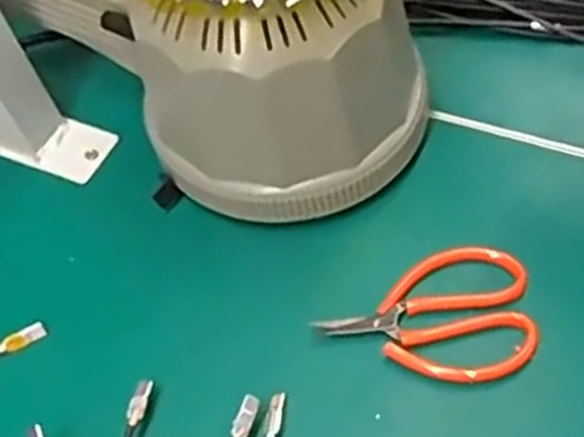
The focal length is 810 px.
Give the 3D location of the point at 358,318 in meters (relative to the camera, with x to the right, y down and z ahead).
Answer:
(0.035, 0.053, 0.427)

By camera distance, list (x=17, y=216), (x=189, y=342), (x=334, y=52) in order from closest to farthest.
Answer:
(x=334, y=52), (x=189, y=342), (x=17, y=216)

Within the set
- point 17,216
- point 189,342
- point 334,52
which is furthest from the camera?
point 17,216

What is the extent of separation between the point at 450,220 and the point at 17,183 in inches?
10.23

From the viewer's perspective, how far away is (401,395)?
1.326 ft

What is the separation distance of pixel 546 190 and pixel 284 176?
0.493ft

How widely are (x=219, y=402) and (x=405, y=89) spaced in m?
0.195

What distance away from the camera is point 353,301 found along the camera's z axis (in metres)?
0.434

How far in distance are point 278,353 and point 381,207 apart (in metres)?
0.106

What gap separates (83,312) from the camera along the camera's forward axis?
463 millimetres

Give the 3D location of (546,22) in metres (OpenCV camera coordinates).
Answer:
(0.162, -0.124, 0.516)

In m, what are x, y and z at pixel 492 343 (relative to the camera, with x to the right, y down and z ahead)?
(0.103, 0.064, 0.408)

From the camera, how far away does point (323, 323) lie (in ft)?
1.409

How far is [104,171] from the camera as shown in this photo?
1.701 ft

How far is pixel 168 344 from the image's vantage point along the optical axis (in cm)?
44.1

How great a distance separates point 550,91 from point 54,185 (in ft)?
1.023

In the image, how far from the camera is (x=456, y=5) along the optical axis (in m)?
0.538

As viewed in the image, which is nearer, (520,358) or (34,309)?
(520,358)

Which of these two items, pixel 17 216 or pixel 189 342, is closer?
pixel 189 342

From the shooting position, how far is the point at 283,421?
0.400 m

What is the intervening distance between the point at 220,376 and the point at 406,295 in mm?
106

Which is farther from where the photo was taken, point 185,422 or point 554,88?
point 554,88

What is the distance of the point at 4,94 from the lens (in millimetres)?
493
